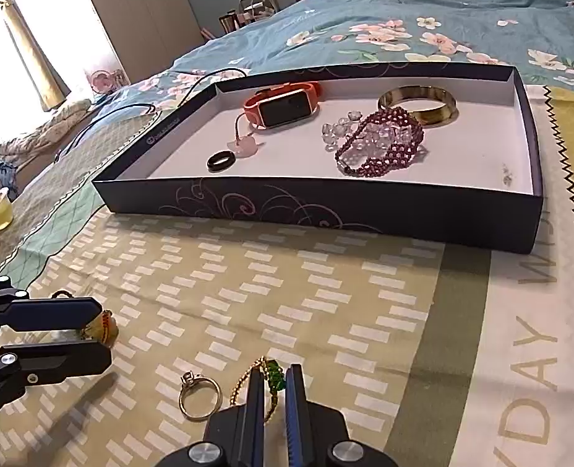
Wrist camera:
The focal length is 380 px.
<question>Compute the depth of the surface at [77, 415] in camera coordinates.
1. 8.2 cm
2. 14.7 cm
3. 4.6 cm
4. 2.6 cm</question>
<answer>2</answer>
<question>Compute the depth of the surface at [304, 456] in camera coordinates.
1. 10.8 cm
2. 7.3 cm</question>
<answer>2</answer>
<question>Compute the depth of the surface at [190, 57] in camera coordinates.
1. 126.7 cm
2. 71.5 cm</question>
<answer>1</answer>
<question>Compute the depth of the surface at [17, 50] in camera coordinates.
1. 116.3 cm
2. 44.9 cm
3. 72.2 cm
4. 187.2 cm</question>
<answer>4</answer>
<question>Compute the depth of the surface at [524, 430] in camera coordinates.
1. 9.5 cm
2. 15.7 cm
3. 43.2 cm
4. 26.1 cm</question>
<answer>1</answer>
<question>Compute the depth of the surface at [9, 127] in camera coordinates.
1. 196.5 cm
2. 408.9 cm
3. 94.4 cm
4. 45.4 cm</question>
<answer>1</answer>
